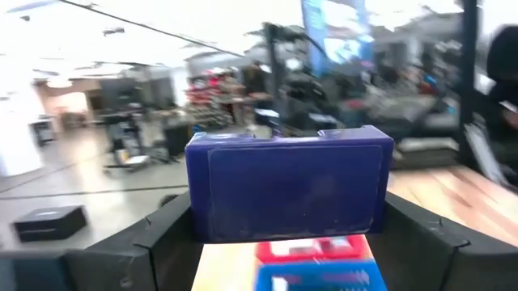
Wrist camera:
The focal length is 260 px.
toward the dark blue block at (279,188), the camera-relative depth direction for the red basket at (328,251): closer
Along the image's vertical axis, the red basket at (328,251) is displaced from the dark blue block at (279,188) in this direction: down.
